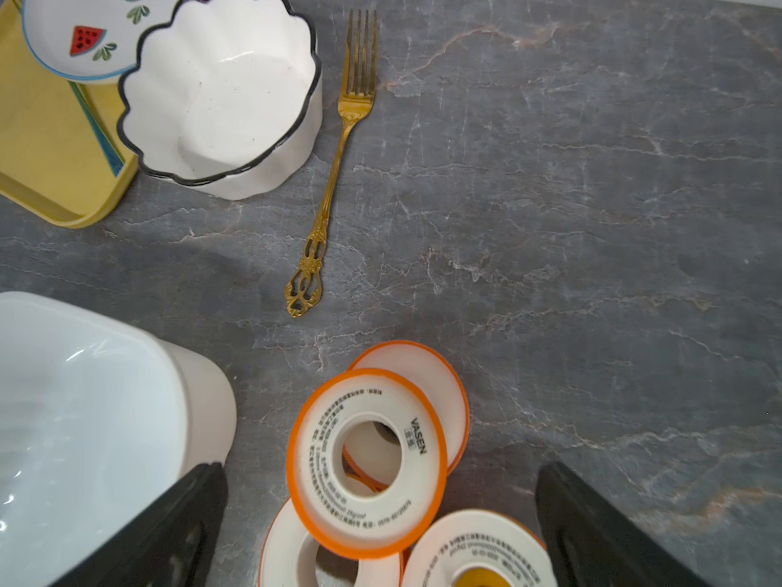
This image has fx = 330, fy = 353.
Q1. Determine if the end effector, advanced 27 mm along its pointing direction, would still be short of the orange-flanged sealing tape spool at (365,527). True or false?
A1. false

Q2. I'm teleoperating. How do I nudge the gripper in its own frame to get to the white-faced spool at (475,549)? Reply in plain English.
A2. In the tool frame, the white-faced spool at (475,549) is offset from the fingertips by 41 mm right, 67 mm down and 18 mm forward.

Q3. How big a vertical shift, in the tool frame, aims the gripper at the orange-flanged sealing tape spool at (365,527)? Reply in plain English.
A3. For the arm to point straight at the orange-flanged sealing tape spool at (365,527), its up/down shift in the gripper's own frame is 51 mm down.

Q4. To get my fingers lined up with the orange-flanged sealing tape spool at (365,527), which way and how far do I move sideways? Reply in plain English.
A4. The sideways correction needed to align the end effector with the orange-flanged sealing tape spool at (365,527) is 7 mm left.

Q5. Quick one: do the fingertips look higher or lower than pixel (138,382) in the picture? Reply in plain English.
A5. The fingertips are lower in the picture.

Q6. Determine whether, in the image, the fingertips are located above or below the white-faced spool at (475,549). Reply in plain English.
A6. The fingertips appear above the white-faced spool at (475,549) in the image.

